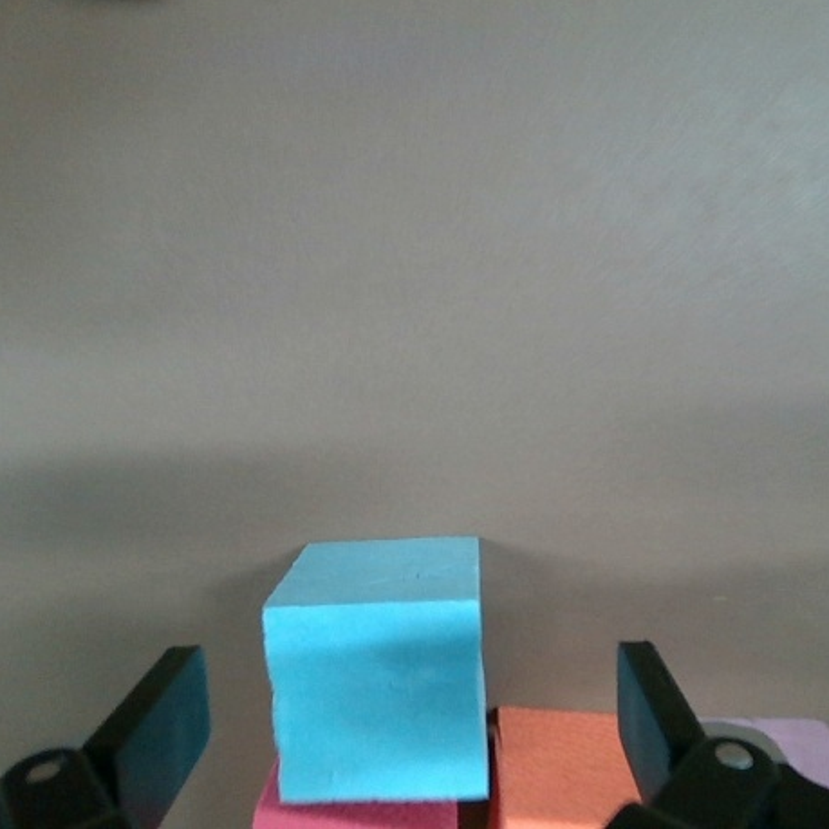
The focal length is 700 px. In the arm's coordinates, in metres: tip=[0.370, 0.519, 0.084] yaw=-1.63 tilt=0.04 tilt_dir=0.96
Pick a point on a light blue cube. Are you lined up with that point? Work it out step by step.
Light blue cube: pixel (371, 620)
Going straight down, the gripper lands at: (423, 614)
Offset right in the picture ≈ -0.014 m
Offset up in the picture ≈ -0.002 m
Picture right, in the arm's axes = (cos(yaw), sin(yaw)) = (cos(-1.63), sin(-1.63)) = (-0.059, -0.998)
Picture up, in the arm's axes = (-sin(yaw), cos(yaw)) = (0.998, -0.059)
Move = offset right · picture right + offset up · picture up = -0.014 · (-0.059, -0.998) + (-0.002) · (0.998, -0.059) = (-0.001, 0.014) m
Target = tip + move = (0.370, 0.519) + (-0.001, 0.014) = (0.369, 0.533) m
Distance to move = √((-0.001)² + 0.014²) = 0.014 m
Lined up (within 0.02 m)? 0.014 < 0.02, so yes
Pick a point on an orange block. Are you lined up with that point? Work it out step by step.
Orange block: pixel (562, 770)
Going straight down, the gripper lands at: (423, 614)
Offset right in the picture ≈ 0.042 m
Offset up in the picture ≈ -0.069 m
Picture right, in the arm's axes = (cos(yaw), sin(yaw)) = (cos(-1.63), sin(-1.63)) = (-0.059, -0.998)
Picture up, in the arm's axes = (-sin(yaw), cos(yaw)) = (0.998, -0.059)
Move = offset right · picture right + offset up · picture up = 0.042 · (-0.059, -0.998) + (-0.069) · (0.998, -0.059) = (-0.071, -0.038) m
Target = tip + move = (0.370, 0.519) + (-0.071, -0.038) = (0.299, 0.481) m
Distance to move = √((-0.071)² + (-0.038)²) = 0.081 m
Lined up (within 0.02 m)? 0.081 ≥ 0.02, so no
